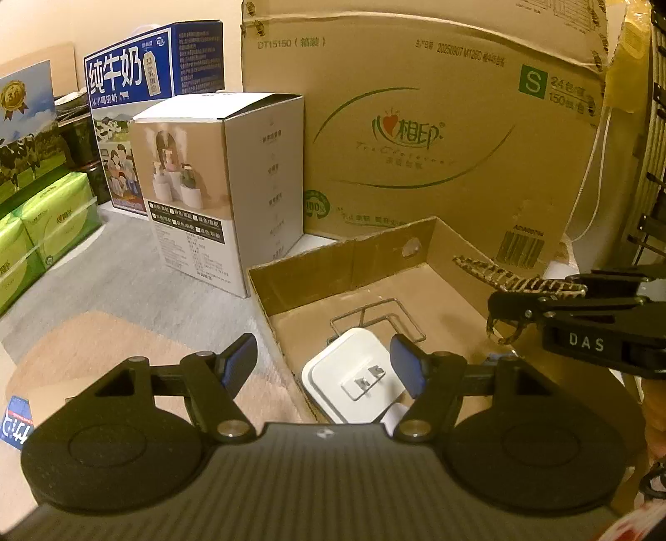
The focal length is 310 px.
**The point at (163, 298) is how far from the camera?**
The camera is 11.9 inches from the point at (163, 298).

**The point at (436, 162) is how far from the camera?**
The camera is 11.5 inches from the point at (436, 162).

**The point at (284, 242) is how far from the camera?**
The camera is 14.0 inches from the point at (284, 242).

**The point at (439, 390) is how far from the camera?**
The camera is 2.9 inches from the point at (439, 390).

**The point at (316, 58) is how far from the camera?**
The camera is 10.5 inches from the point at (316, 58).

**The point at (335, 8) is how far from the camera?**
The camera is 9.0 inches from the point at (335, 8).

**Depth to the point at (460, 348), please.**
It's about 10.4 inches away.

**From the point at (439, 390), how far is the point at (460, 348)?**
Around 8.5 inches, point to point.

